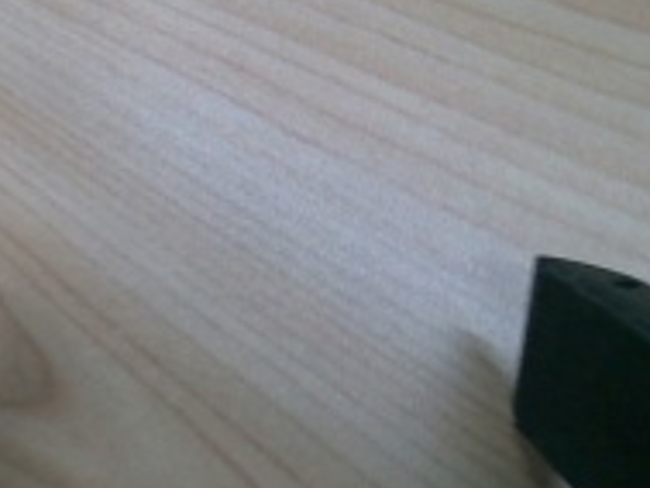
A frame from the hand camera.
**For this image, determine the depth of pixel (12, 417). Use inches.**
3.9

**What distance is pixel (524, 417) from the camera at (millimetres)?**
107

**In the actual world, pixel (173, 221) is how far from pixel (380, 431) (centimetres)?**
4.3

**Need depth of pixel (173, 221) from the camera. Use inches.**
4.5

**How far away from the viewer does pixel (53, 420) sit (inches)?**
3.9

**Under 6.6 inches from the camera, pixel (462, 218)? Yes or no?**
Yes.

